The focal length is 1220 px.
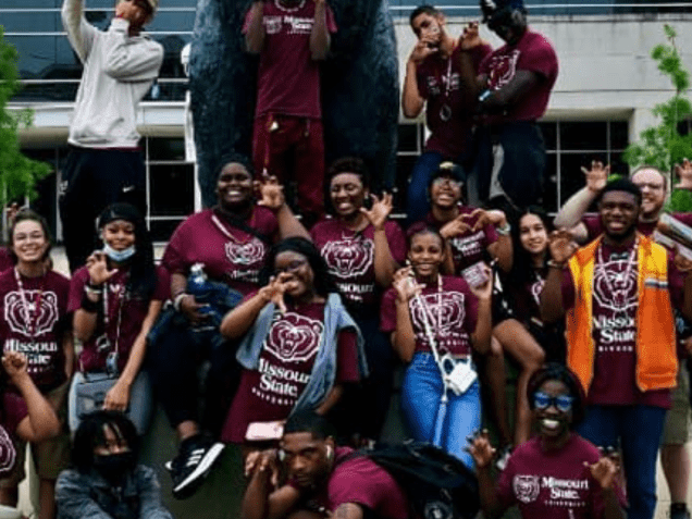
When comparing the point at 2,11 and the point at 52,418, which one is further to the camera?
the point at 2,11

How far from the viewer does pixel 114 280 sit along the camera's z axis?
16.8 feet

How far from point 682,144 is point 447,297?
51.4 feet

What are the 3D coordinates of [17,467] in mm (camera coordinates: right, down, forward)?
(-1288, 816, 4786)

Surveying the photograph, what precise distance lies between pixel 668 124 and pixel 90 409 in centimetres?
1696

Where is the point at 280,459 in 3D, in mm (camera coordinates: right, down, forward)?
(-228, 694, 4225)

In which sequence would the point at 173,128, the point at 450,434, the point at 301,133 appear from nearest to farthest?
the point at 450,434 → the point at 301,133 → the point at 173,128

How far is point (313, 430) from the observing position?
13.5 ft

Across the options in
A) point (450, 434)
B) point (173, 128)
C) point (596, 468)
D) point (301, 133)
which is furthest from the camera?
point (173, 128)

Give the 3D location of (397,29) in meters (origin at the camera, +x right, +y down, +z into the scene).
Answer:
(1.00, -4.46, 23.59)

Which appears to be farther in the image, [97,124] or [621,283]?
[97,124]

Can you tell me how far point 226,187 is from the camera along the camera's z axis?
5.21 metres

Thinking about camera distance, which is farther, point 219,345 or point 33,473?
point 33,473

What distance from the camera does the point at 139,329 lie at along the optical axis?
5.13 metres

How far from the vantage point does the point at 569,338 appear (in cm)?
495

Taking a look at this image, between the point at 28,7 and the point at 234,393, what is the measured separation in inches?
1100

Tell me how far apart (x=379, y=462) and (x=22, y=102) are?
2791cm

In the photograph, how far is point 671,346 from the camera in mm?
4856

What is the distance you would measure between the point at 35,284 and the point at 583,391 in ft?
7.72

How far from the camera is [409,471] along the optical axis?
13.5ft

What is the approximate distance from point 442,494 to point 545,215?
212cm

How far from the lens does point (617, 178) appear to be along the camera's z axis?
17.3 feet

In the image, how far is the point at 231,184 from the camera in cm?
519
